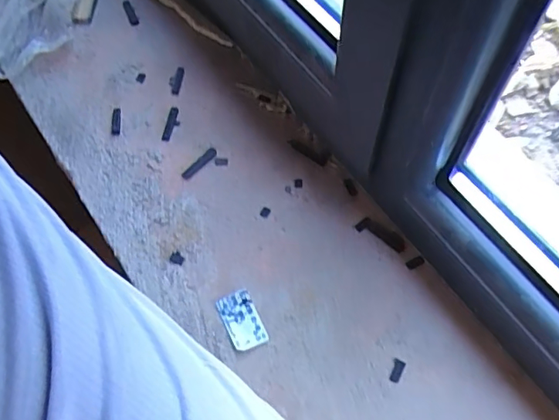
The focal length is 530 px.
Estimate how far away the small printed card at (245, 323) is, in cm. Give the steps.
Opposite edges: (229, 294), (254, 347)
Physical size ≈ 5.2 cm
Apparent size = √((254 - 229)² + (347 - 294)²) = 59 px
Distance from the camera = focal length × physical size / apparent size = 530 × 5.2 / 59 = 46.7 cm
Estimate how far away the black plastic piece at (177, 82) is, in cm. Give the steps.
Opposite edges: (180, 66), (172, 94)
Physical size ≈ 3.3 cm
Apparent size = √((180 - 172)² + (94 - 66)²) = 29 px
Distance from the camera = focal length × physical size / apparent size = 530 × 3.3 / 29 = 60.3 cm
